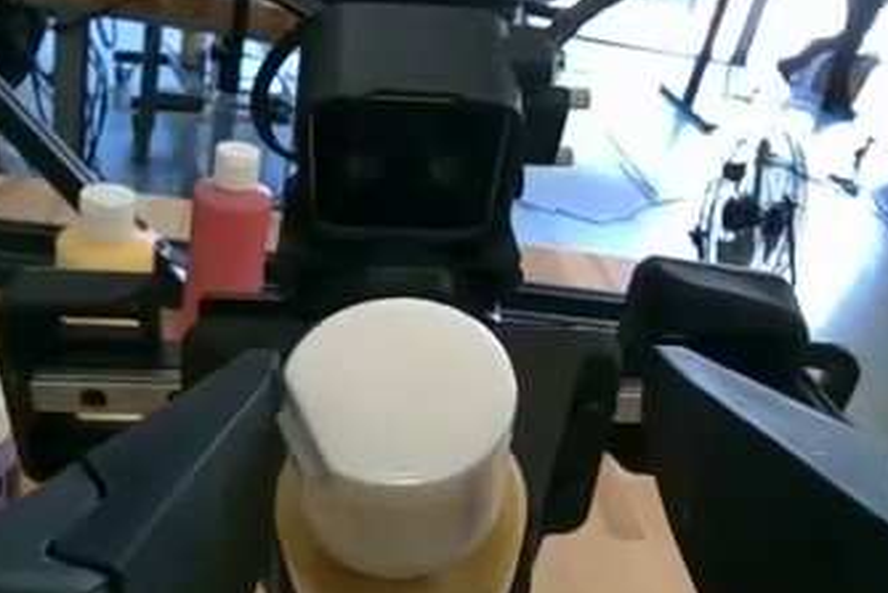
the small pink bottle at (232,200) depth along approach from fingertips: 40.4 cm
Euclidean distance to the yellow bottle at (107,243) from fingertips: 36.9 cm
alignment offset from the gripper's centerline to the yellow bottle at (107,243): left 16.2 cm / down 9.8 cm
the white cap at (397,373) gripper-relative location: left 1.1 cm / up 0.8 cm / back 1.0 cm
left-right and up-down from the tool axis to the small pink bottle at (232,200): left 11.4 cm / down 10.3 cm
